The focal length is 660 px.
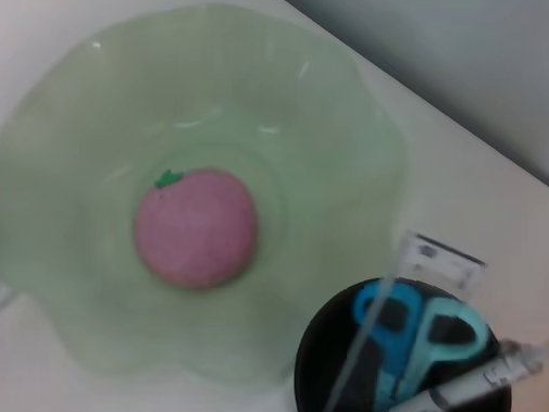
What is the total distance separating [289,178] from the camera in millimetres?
395

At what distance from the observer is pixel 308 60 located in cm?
38.1

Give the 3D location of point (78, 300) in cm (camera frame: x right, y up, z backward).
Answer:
(-10.3, -5.0, -35.1)

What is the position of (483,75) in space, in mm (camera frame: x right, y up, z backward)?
(119, 75, -376)

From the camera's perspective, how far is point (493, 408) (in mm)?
250

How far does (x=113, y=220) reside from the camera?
382 millimetres

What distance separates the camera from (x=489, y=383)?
0.239 meters

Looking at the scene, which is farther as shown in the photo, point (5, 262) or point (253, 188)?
point (253, 188)

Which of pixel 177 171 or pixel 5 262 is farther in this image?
pixel 177 171

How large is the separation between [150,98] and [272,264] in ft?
0.405

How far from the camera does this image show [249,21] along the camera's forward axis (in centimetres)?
37.9

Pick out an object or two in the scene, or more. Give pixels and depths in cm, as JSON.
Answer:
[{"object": "scissors", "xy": [419, 334], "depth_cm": 26.9}, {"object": "pen", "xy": [440, 403], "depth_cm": 25.3}]

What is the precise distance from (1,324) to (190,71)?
0.586 ft

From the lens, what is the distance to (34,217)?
351 millimetres

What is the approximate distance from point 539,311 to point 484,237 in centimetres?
5.0

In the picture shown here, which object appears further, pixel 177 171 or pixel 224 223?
pixel 177 171

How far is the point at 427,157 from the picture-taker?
400 millimetres

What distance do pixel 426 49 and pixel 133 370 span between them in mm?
251
